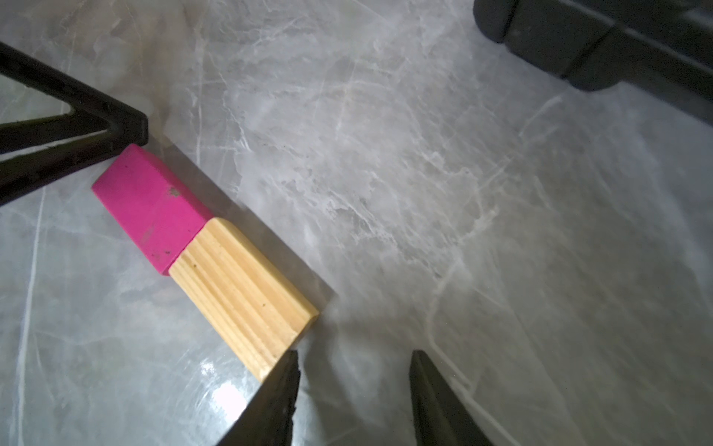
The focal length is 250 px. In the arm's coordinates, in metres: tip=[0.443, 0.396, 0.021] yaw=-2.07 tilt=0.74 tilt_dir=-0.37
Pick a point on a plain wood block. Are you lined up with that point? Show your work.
Plain wood block: at (239, 289)
Where the gripper would land if it went straight down: (358, 361)
Gap right in the image ≈ -0.046 m
Gap up in the image ≈ 0.025 m
Image right, in the arm's axes = (cos(yaw), sin(yaw)) = (cos(-2.07), sin(-2.07)) = (-0.479, -0.878)
Image up, in the arm's axes = (-sin(yaw), cos(yaw)) = (0.878, -0.479)
Move = gap right × image right + gap up × image up = -0.046 × (-0.479, -0.878) + 0.025 × (0.878, -0.479) = (0.044, 0.028) m
Goal = tip + move = (0.443, 0.396) + (0.044, 0.028) = (0.487, 0.424) m
Length of the move = √(0.044² + 0.028²) = 0.052 m
Lined up (within 0.02 m)? 0.052 ≥ 0.02, so no
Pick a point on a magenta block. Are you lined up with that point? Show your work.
Magenta block: at (150, 204)
Where the gripper would land if it went straight down: (358, 361)
Gap right in the image ≈ -0.092 m
Gap up in the image ≈ 0.060 m
Image right, in the arm's axes = (cos(yaw), sin(yaw)) = (cos(-2.07), sin(-2.07)) = (-0.479, -0.878)
Image up, in the arm's axes = (-sin(yaw), cos(yaw)) = (0.878, -0.479)
Move = gap right × image right + gap up × image up = -0.092 × (-0.479, -0.878) + 0.060 × (0.878, -0.479) = (0.097, 0.052) m
Goal = tip + move = (0.443, 0.396) + (0.097, 0.052) = (0.540, 0.448) m
Length of the move = √(0.097² + 0.052²) = 0.110 m
Lined up (within 0.02 m)? 0.110 ≥ 0.02, so no
